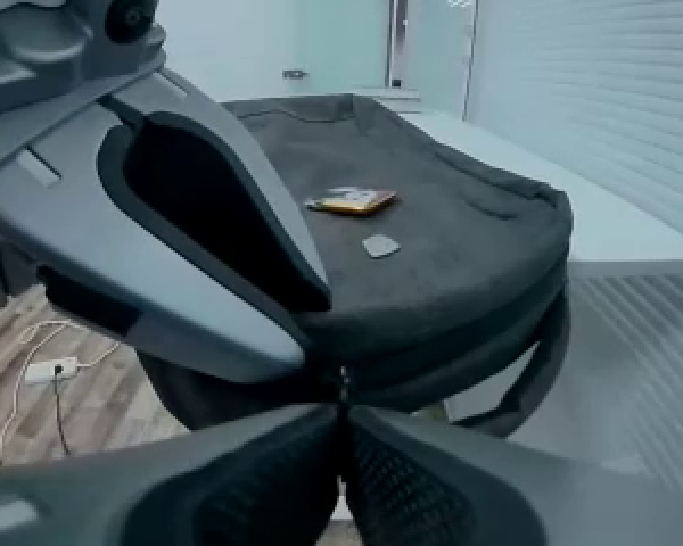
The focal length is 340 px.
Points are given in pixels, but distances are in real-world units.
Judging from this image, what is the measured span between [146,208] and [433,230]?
185 mm

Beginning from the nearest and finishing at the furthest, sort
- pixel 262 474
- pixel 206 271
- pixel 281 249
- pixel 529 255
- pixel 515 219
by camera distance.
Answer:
pixel 262 474
pixel 206 271
pixel 281 249
pixel 529 255
pixel 515 219

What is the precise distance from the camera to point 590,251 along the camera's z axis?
0.272 m

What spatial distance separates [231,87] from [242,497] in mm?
3353

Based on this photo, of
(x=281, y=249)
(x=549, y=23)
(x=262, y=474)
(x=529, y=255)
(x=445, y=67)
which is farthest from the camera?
(x=445, y=67)

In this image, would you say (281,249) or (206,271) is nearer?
(206,271)

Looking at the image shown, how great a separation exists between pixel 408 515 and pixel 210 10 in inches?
137.80

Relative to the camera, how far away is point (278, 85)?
277.4cm

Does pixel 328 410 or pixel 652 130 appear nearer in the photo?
pixel 328 410

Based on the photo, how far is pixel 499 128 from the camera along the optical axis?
2.678 feet

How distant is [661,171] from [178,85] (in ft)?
1.848

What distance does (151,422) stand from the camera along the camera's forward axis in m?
1.036

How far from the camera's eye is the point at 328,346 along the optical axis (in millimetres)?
129

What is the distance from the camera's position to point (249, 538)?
0.068 metres

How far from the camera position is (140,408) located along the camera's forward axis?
107.9 cm

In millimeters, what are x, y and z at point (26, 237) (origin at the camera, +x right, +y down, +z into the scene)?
(-71, -6, 62)

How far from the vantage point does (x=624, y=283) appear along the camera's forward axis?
0.440m

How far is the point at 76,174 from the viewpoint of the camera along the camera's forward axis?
7.4 centimetres

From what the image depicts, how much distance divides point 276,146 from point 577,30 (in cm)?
61.1

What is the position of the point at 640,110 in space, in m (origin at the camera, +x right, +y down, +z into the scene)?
(0.442, -0.229, 0.373)

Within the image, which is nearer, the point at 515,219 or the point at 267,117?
the point at 515,219

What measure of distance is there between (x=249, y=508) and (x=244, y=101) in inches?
16.70

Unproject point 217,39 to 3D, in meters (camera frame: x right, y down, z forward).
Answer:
(-1.114, -2.041, 2.541)
